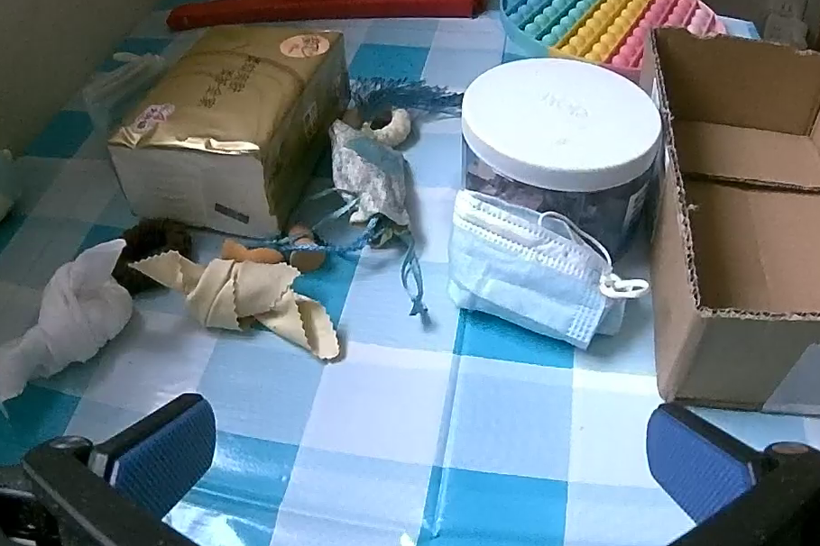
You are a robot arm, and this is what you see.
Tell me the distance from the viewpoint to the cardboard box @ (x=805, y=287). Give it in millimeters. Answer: It's about 316 millimeters away.
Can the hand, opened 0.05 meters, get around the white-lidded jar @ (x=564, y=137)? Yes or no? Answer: No
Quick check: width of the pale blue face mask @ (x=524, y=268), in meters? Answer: It measures about 0.052 meters.
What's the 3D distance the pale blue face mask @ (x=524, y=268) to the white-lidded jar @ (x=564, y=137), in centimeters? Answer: Somewhere around 6.2 centimeters.
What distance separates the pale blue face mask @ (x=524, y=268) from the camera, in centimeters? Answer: Maybe 28.7 centimeters.
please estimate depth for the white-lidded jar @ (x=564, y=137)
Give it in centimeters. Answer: About 29.6 centimeters.
